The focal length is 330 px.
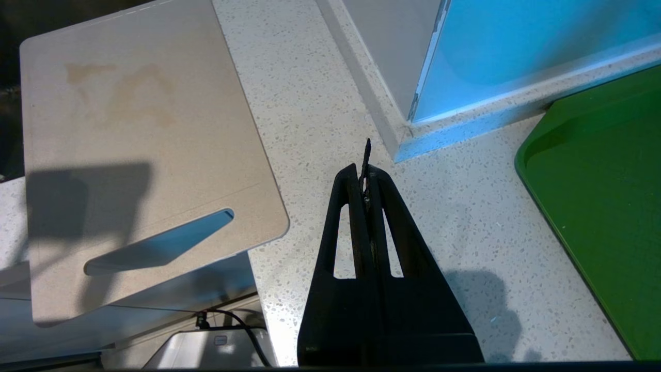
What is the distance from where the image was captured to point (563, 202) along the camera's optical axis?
33.3 cm

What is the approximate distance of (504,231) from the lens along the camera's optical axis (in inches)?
12.76

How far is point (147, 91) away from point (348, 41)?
0.245 meters

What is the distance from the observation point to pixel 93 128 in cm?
37.5

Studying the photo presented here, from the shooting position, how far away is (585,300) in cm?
29.8

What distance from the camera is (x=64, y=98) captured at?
392 mm

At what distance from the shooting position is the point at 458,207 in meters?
0.335

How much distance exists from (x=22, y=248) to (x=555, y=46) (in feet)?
1.770

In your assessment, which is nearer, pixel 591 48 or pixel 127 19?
pixel 591 48

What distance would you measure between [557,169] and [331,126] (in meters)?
0.245

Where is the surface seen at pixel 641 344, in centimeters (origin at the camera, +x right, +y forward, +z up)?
(26.1, 27.9, -13.1)

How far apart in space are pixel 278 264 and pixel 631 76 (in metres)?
0.430

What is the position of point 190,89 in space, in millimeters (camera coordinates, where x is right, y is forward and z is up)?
(-169, 396, 119)

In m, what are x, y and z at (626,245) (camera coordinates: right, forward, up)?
(0.280, 0.313, -0.053)

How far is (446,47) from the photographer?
9.71 inches

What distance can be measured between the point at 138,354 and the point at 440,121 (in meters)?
1.177

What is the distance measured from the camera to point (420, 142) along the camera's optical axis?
336mm

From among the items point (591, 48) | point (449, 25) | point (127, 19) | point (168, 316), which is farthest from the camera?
point (168, 316)

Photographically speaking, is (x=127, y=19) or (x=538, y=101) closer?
(x=538, y=101)

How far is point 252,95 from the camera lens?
1.306 feet

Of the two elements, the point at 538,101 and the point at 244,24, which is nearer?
the point at 538,101

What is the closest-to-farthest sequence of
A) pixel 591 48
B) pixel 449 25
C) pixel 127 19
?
pixel 449 25 < pixel 591 48 < pixel 127 19

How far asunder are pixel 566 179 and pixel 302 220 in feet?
0.907
